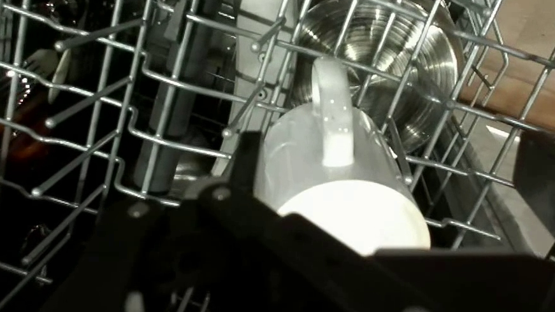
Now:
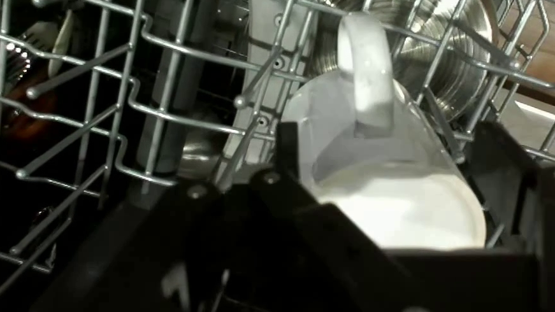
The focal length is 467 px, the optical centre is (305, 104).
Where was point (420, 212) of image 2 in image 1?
[375, 226]
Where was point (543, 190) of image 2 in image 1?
on the gripper
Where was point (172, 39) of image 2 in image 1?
[169, 74]
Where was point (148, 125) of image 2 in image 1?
[145, 149]
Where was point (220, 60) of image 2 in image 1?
[209, 93]
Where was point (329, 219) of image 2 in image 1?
on the gripper
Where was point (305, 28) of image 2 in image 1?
[285, 65]
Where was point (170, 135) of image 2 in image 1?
[164, 158]
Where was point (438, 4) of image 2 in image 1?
[409, 39]
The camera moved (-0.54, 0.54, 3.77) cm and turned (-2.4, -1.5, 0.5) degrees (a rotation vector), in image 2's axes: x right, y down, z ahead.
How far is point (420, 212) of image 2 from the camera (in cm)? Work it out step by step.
Same point in image 1: (375, 226)
Lens distortion: small
With the camera's turn undone = (375, 226) rotated by (2.4, 1.5, -0.5) degrees = (388, 205)
Parallax in x = 388 − 420 = -32 px
Pixels from centre = 388 − 305 = 83 px
Depth = (focal length × move right − pixels from centre × move ahead) / parallax = (467 × (-0.54) − 83 × 3.77) / (-32) = (-252.18 − 312.91) / (-32) = -565.09 / (-32) = 17.7 cm
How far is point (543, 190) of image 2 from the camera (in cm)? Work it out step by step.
Same point in image 1: it moves with the camera, so can't triangulate
Depth ≈ 12.0 cm
